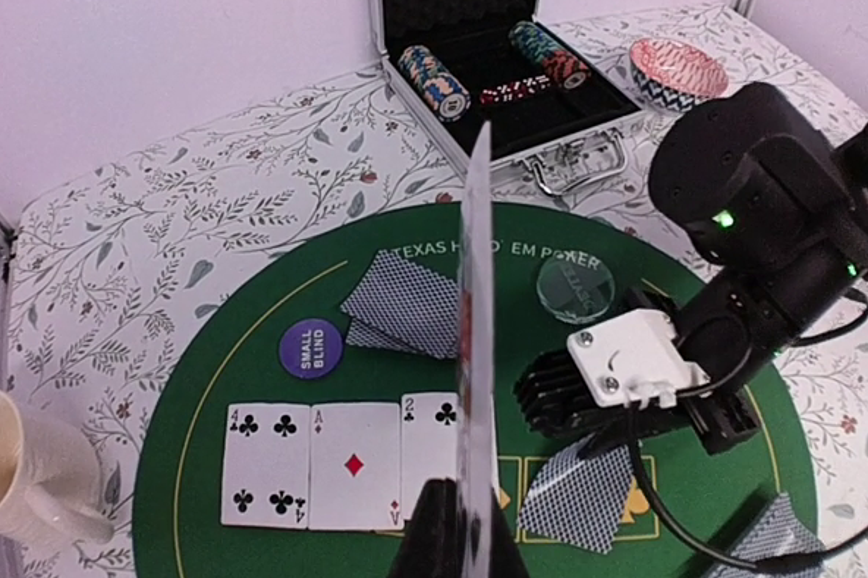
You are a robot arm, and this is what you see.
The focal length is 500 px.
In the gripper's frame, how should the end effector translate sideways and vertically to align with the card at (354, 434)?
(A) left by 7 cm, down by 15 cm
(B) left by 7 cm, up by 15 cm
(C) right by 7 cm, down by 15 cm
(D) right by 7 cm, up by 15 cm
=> (A) left by 7 cm, down by 15 cm
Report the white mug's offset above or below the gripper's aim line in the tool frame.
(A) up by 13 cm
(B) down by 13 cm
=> (B) down by 13 cm
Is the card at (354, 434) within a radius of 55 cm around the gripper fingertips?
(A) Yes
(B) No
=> (A) Yes
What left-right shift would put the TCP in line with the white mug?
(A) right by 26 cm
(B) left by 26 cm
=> (B) left by 26 cm
